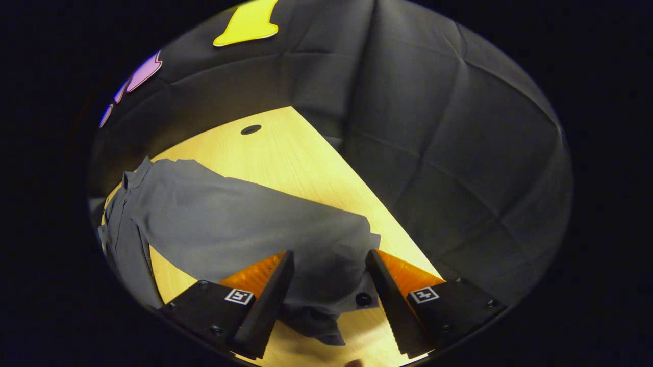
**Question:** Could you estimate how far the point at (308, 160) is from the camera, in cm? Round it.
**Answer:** Roughly 25 cm from the viewpoint.

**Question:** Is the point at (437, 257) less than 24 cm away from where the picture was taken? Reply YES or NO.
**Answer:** NO.

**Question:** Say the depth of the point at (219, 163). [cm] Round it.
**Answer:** Roughly 25 cm.

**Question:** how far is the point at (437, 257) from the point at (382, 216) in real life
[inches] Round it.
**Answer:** Roughly 18 in in a straight line.

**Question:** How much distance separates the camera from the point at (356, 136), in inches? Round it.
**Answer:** Somewhere near 19 in.

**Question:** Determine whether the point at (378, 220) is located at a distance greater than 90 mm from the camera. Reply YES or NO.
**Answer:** YES.

